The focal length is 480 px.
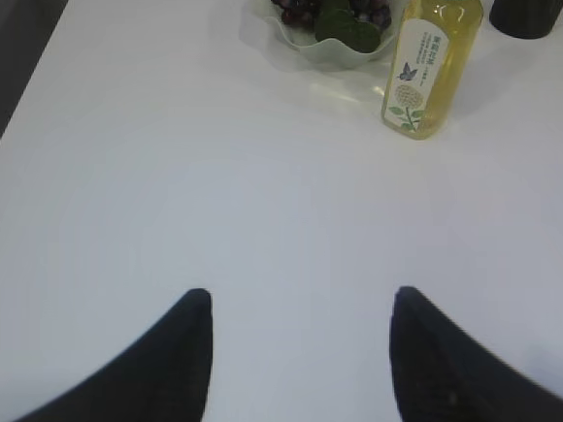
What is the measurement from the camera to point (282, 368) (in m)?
0.33

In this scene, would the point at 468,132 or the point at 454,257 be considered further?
the point at 468,132

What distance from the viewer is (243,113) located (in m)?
0.48

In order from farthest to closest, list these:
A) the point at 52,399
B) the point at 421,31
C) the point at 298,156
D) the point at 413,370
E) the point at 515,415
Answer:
1. the point at 298,156
2. the point at 421,31
3. the point at 52,399
4. the point at 413,370
5. the point at 515,415

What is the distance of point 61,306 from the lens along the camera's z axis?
358mm

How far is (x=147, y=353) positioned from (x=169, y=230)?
317mm

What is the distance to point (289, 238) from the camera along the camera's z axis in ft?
1.29

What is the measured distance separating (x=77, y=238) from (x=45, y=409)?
13.59 inches

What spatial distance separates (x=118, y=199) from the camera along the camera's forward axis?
41.4cm

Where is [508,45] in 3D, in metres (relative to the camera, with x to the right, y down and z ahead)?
(0.266, -0.195, 0.552)

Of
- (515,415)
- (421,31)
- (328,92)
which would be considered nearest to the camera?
(515,415)

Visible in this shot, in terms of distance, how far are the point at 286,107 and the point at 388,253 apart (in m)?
0.19

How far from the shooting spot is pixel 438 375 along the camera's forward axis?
0.285ft

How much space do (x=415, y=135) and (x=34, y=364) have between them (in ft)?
1.20

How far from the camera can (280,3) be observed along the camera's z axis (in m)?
0.53

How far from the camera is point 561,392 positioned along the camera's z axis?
1.078 ft

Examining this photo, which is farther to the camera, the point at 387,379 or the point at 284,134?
the point at 284,134

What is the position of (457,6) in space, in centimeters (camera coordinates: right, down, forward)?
(13.3, -15.5, 35.7)

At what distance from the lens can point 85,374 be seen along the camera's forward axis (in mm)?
330

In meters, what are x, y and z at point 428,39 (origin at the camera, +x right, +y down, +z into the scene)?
(0.117, -0.136, 0.374)

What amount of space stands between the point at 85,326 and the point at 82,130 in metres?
0.20

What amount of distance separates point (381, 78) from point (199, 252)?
279 mm

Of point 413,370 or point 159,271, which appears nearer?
point 413,370
